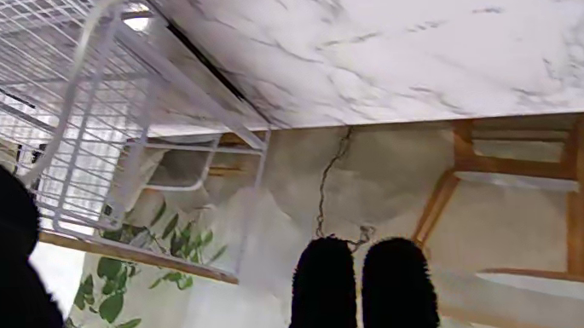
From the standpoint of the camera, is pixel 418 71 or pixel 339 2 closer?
pixel 339 2

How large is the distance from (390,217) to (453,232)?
0.264ft

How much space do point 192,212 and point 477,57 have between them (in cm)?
62.2

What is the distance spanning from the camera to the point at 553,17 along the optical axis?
292mm

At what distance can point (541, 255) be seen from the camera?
1.824 ft

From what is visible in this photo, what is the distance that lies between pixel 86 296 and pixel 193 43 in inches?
29.41

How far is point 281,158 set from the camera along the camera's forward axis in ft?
2.617

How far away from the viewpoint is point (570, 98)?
0.376 metres

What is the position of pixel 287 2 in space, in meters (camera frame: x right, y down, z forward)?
(-0.005, -0.103, 0.314)

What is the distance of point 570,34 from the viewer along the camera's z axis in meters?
0.305

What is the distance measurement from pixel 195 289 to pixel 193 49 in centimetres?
49.0

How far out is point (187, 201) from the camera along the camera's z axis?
0.884 metres

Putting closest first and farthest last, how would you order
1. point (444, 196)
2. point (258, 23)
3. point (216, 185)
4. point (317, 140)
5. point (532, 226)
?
point (258, 23), point (532, 226), point (444, 196), point (317, 140), point (216, 185)

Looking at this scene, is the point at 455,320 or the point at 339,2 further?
the point at 455,320

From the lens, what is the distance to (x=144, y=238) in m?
0.905

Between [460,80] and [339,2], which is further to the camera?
[460,80]

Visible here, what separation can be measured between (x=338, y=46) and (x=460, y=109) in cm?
12.9

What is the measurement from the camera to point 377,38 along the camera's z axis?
33.9 cm

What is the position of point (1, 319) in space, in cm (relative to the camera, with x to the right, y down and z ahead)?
(-3.9, 2.1, 5.5)

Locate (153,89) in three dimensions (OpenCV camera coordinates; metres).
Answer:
(-0.116, -0.062, 0.380)

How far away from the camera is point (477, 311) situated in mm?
553

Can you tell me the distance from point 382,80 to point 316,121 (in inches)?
4.68

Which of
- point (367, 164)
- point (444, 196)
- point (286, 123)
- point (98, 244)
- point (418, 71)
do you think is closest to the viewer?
point (98, 244)
